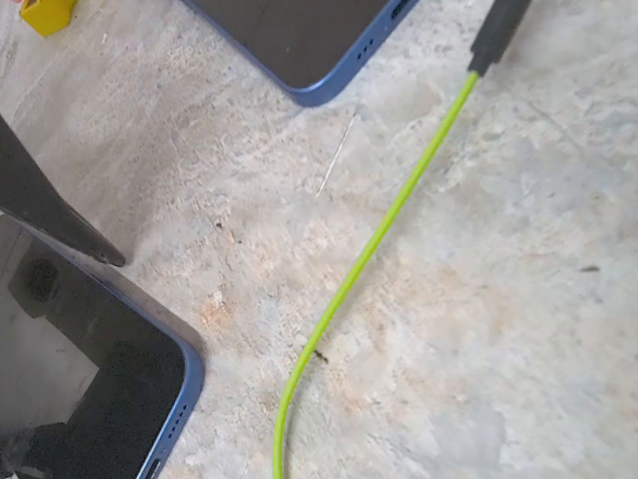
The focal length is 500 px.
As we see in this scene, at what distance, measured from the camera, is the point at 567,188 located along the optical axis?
119mm

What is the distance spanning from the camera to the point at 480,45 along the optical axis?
128 mm

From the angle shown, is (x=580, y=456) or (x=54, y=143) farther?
(x=54, y=143)

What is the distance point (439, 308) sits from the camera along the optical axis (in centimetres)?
12.0

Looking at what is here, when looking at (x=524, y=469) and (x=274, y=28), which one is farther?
(x=274, y=28)

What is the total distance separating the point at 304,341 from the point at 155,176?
9.5 cm

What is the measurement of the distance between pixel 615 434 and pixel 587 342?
0.017 meters

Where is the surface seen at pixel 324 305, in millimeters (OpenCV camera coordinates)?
(1, 17, 135)

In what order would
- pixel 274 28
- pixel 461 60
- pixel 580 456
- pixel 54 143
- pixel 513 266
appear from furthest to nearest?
pixel 54 143, pixel 274 28, pixel 461 60, pixel 513 266, pixel 580 456

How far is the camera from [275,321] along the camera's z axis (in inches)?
5.53

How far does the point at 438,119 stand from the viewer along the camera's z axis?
0.142 meters

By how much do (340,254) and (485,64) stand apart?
5.1 centimetres

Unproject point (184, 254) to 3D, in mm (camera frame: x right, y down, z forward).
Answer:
(-46, 6, 168)

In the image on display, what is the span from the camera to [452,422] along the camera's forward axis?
0.355ft

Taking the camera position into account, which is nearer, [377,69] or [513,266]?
[513,266]

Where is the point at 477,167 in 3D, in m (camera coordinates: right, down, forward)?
(0.037, -0.014, 0.131)

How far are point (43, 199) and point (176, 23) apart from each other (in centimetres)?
10.3

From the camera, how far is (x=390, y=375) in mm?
119

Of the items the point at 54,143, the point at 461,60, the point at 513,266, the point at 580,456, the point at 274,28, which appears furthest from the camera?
the point at 54,143

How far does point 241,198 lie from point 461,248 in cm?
7.3

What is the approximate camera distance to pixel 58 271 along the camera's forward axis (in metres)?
0.184

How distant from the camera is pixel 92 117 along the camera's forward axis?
23.1 cm

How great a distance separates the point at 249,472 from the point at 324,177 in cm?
8.0
